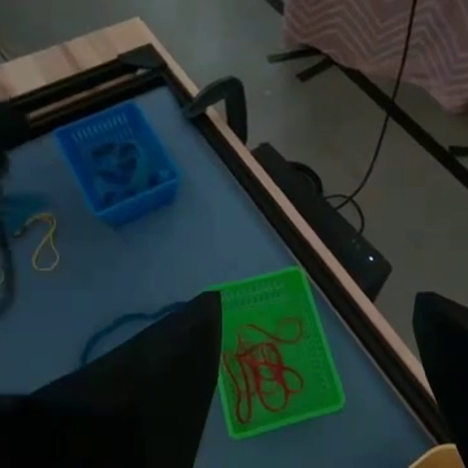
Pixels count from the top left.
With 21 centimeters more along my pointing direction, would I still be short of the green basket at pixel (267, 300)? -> Yes.
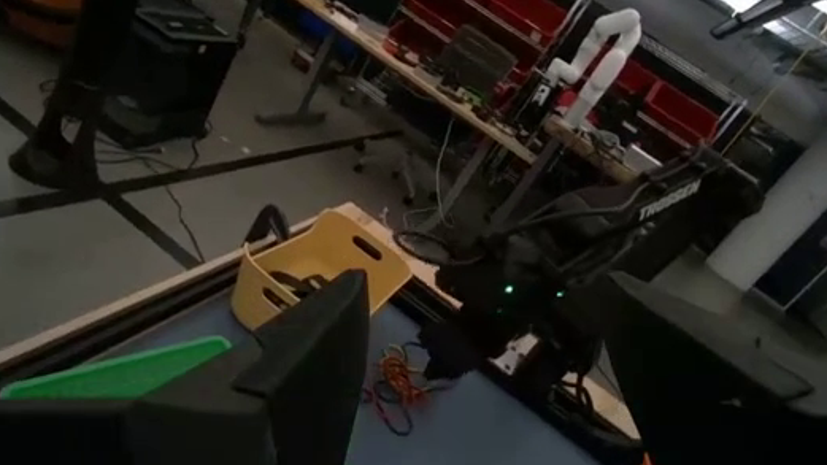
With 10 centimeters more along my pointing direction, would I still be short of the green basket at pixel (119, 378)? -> Yes.
